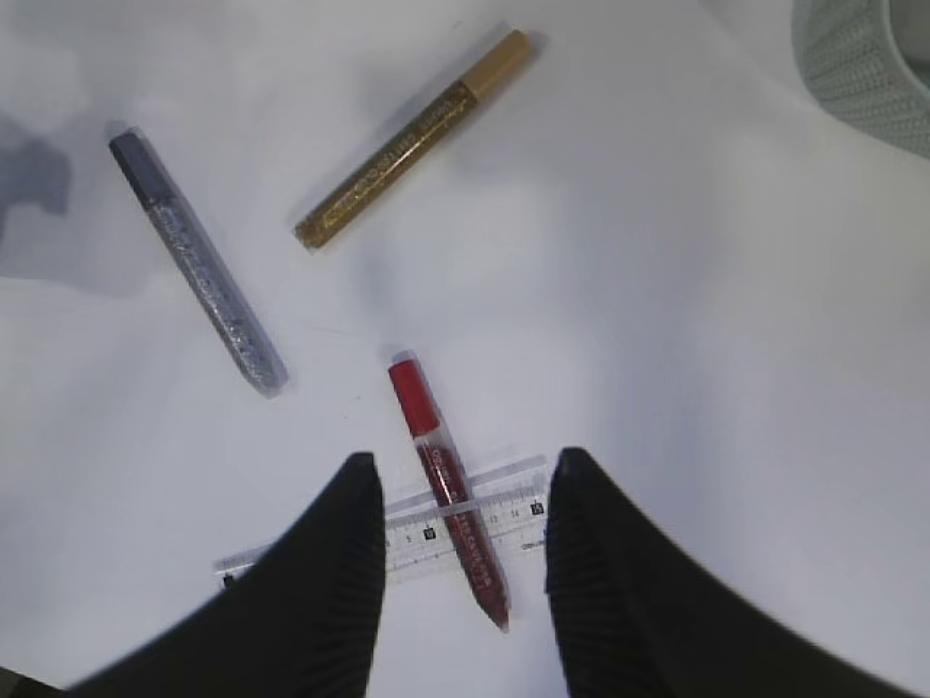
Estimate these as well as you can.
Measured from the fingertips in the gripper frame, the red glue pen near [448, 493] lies 0.3 cm to the left, 12.9 cm down and 16.0 cm forward.
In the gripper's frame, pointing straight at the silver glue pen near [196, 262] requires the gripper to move down.
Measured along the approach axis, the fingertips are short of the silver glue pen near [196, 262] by 20.2 cm.
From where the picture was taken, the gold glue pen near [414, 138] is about 30.7 cm away.
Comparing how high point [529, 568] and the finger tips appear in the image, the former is lower.
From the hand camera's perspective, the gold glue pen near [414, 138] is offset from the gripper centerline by 1.8 cm up.
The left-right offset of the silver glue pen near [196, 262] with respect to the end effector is 11.3 cm to the left.
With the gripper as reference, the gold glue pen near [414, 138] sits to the left.
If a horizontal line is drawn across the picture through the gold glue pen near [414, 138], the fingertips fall below it.
